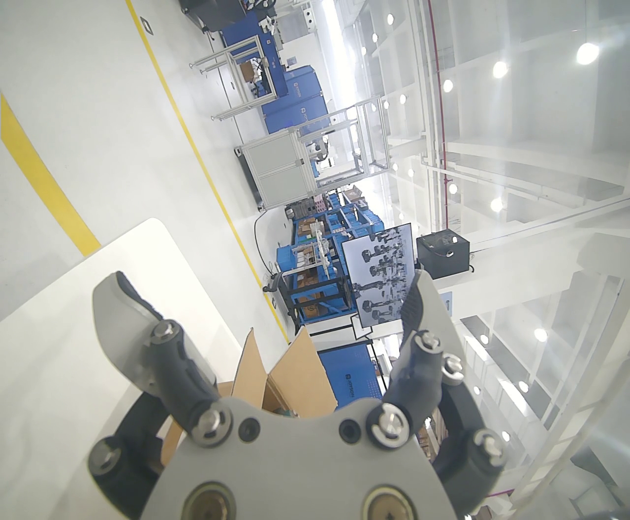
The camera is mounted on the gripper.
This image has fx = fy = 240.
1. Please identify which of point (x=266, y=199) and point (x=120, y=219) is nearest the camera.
point (x=120, y=219)
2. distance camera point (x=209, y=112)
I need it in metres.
2.7 metres
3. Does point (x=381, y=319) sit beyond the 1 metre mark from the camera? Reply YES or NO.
YES
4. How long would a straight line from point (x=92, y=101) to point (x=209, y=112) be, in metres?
1.9 metres
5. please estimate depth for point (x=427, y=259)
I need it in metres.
3.6 metres
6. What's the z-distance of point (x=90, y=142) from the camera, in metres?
1.1 metres
